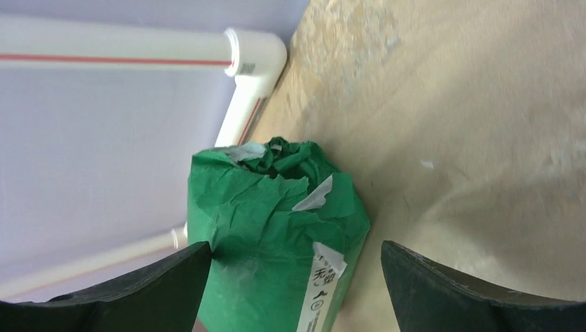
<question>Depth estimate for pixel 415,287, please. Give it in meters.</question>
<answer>The camera is 0.104 m from pixel 415,287.</answer>
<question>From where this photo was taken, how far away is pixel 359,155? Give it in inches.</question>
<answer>The camera is 7.9 in from pixel 359,155.</answer>
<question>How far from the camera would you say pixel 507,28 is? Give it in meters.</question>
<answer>0.123 m, roughly.</answer>
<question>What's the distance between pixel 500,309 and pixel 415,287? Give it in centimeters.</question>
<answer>Roughly 4.4 cm in a straight line.</answer>
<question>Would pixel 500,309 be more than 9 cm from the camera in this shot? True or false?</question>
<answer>false</answer>
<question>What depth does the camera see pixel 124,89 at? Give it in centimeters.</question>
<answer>Looks like 22.8 cm.</answer>
